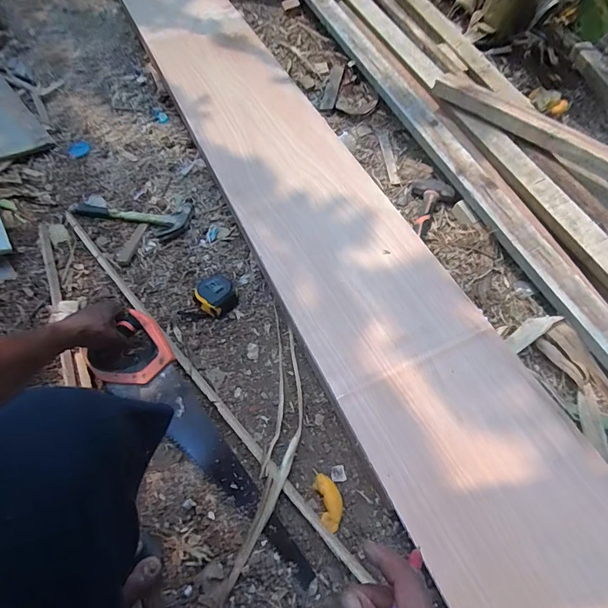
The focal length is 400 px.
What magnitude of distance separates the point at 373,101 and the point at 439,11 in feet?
1.19

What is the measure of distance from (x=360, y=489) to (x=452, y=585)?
6.68 inches

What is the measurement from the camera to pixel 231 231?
938 millimetres

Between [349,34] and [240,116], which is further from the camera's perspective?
[349,34]

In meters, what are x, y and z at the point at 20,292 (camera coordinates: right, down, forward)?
(-0.579, -0.023, 0.826)

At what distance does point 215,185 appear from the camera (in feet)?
3.30

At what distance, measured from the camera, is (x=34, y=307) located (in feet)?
2.64

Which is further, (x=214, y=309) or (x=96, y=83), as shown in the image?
(x=96, y=83)

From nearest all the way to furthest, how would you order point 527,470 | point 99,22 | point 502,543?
point 502,543 → point 527,470 → point 99,22

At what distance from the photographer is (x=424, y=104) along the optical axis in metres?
1.02

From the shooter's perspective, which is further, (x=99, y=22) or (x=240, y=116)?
(x=99, y=22)

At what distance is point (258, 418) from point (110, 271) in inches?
18.00

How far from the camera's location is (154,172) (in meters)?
1.04

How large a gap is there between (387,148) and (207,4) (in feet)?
3.14

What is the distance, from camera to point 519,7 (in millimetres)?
1084

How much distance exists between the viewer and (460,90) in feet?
3.20

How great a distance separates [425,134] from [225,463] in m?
0.86

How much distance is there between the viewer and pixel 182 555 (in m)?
0.59

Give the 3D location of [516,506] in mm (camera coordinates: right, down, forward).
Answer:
(307, 293, 585)

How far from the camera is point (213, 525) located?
0.61 metres

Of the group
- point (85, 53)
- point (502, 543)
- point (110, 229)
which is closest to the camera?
point (502, 543)

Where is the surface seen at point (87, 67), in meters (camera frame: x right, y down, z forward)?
(-0.691, -0.752, 1.289)

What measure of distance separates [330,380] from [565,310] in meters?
0.48
